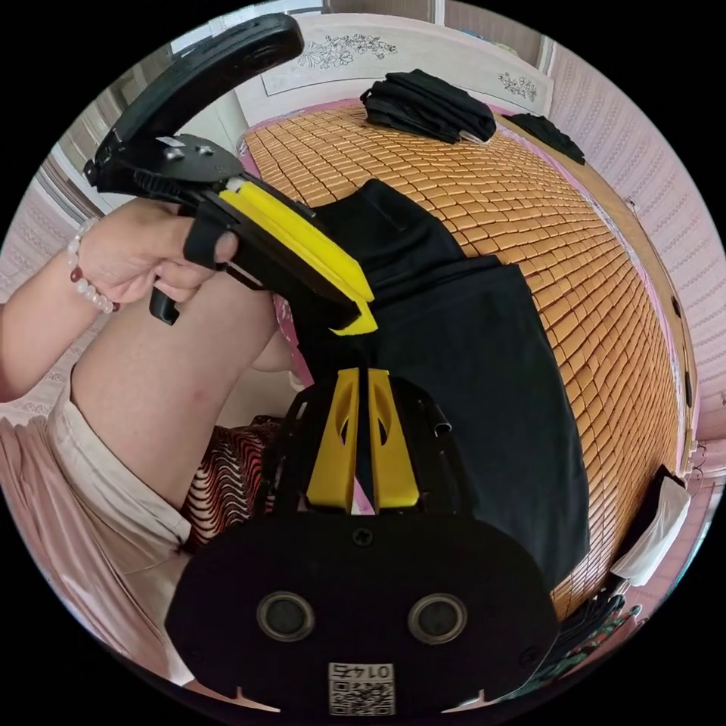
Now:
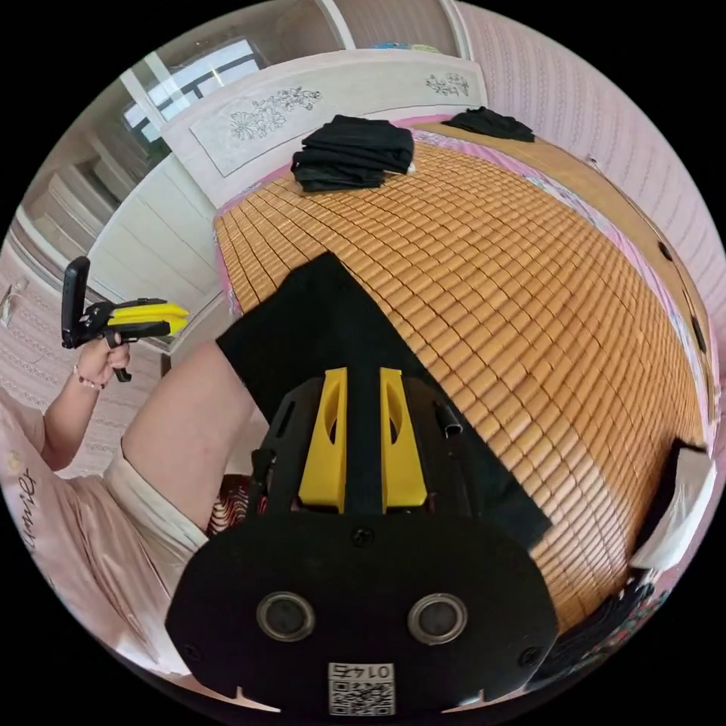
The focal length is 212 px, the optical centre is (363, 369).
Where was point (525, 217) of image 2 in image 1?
[581, 225]
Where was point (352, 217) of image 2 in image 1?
[426, 158]
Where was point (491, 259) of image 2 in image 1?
[560, 247]
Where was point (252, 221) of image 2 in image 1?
[297, 136]
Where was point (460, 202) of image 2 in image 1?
[531, 187]
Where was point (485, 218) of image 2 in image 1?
[552, 211]
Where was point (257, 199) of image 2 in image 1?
[302, 121]
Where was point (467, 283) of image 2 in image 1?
[543, 259]
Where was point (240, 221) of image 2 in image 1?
[279, 135]
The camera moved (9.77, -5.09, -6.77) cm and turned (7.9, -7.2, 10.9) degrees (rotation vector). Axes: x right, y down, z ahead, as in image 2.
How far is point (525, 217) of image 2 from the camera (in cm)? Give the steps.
Match in image 1: (581, 225)
Lens distortion: too large to triangulate
Depth by eye ~ 27.8 cm
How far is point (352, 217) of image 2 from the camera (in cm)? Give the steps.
Match in image 1: (426, 158)
Lens distortion: too large to triangulate
Depth by eye ~ 35.7 cm
